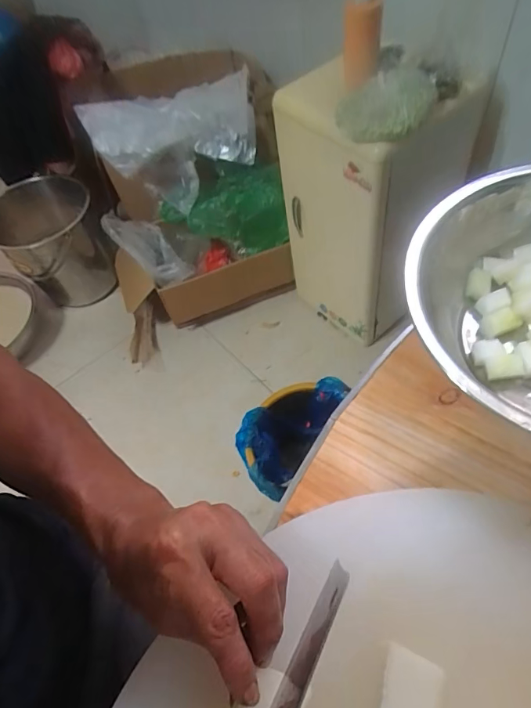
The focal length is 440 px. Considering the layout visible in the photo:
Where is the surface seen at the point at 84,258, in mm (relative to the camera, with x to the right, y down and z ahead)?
(-559, -294, 1448)

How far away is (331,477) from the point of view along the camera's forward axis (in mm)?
345

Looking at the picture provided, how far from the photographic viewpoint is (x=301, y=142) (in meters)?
0.984

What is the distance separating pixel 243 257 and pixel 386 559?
1189mm

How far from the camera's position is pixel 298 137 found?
0.973 m

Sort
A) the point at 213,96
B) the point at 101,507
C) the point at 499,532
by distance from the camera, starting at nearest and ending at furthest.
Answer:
the point at 499,532 → the point at 101,507 → the point at 213,96

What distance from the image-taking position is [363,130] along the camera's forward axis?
29.06 inches

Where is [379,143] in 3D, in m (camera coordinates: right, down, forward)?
(0.199, -0.359, 0.763)

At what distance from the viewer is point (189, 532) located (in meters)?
0.240

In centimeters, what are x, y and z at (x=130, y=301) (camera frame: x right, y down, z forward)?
(-42.9, -16.5, 147.2)

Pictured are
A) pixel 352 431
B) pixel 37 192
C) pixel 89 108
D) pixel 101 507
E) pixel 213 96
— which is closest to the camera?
pixel 101 507

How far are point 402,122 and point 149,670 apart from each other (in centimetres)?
83.6

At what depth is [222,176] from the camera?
4.213 feet

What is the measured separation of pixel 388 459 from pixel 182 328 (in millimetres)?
1091

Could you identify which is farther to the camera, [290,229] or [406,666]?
[290,229]

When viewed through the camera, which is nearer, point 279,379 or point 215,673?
point 215,673

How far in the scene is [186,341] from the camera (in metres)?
1.363

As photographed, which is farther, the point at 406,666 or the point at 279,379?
the point at 279,379

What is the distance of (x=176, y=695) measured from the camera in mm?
267

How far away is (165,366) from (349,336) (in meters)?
0.552

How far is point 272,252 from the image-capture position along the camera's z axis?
1.313 m

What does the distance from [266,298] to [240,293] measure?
0.082 meters

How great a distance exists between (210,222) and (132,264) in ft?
0.952
